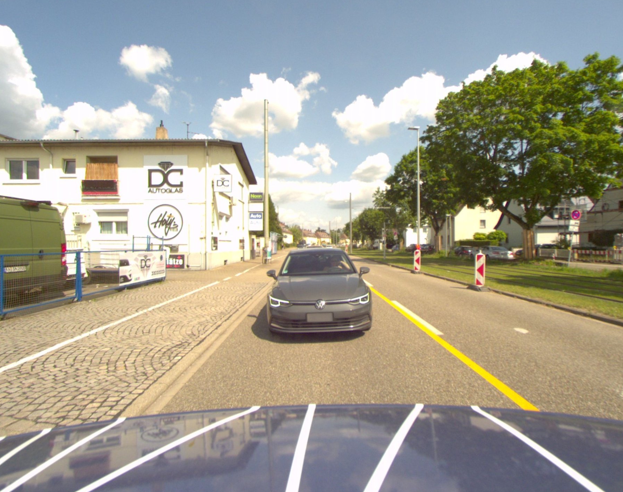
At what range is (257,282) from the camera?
13.8 meters

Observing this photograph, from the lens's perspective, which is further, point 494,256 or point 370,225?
point 370,225

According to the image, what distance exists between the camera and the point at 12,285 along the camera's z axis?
720 cm

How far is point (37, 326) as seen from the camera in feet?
20.6

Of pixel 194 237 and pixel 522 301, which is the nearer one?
pixel 522 301

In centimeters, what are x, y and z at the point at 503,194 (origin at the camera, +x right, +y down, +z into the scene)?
(1370, -366, 2259)

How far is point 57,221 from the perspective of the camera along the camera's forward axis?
27.8 ft

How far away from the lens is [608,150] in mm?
18588

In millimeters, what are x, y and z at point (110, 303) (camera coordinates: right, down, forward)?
(-5482, 1562, 8684)

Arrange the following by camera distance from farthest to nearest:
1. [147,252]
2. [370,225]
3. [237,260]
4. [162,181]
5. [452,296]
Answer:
[370,225], [237,260], [162,181], [147,252], [452,296]

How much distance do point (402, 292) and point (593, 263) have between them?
2509 cm

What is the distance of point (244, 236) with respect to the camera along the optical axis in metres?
27.0

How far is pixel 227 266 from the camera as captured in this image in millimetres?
20912

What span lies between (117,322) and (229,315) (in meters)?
2.26

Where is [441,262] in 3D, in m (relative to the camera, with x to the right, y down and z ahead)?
(10.94, 1.41, 26.70)

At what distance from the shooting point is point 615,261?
2398cm

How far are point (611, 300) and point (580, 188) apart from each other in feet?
60.9

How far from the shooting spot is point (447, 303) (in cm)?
846

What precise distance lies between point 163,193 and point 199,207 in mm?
2191

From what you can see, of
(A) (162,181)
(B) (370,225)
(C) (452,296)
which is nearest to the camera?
(C) (452,296)

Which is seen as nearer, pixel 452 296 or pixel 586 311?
pixel 586 311

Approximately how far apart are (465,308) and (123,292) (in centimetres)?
1010

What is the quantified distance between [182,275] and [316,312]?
1359 centimetres
